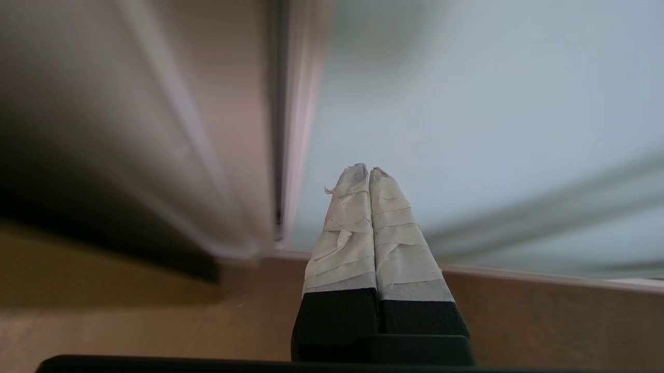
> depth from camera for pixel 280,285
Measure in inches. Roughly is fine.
34 inches
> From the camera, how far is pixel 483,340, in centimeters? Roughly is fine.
90 centimeters
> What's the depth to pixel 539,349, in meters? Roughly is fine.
0.91 meters
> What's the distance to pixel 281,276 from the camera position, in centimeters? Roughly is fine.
86 centimeters
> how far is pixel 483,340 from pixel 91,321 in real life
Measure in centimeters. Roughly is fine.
97 centimeters
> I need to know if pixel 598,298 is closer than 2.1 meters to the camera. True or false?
true
